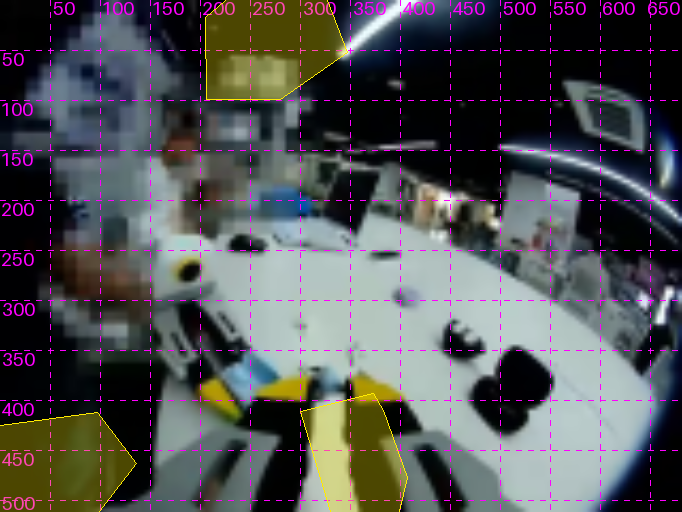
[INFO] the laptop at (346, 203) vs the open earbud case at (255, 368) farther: laptop
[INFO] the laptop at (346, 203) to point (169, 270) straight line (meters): 0.718
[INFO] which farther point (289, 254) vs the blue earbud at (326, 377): point (289, 254)
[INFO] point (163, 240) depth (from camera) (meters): 0.140
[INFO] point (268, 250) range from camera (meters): 0.562
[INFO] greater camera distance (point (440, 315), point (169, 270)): point (440, 315)
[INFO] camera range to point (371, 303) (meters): 0.391
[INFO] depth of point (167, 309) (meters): 0.166
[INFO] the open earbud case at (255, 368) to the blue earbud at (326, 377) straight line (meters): 0.081
